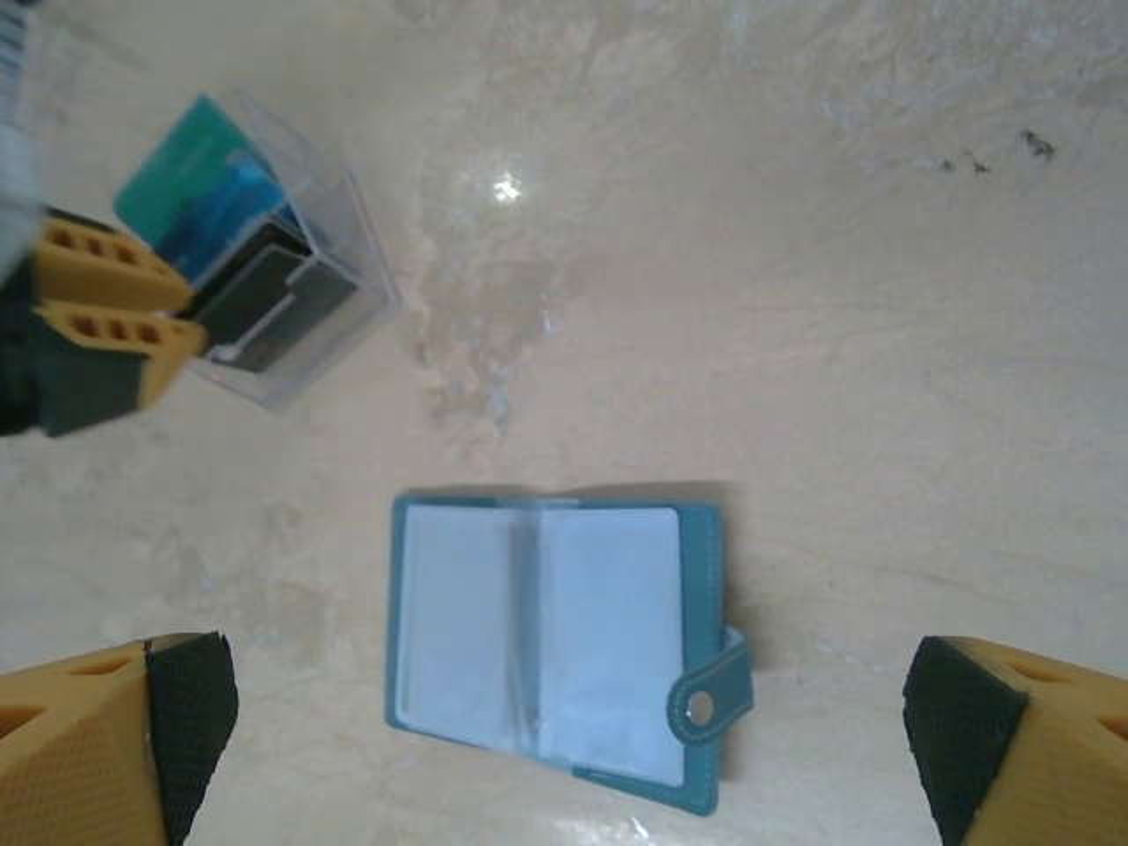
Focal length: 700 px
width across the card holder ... 0.10 m
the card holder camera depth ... 0.27 m
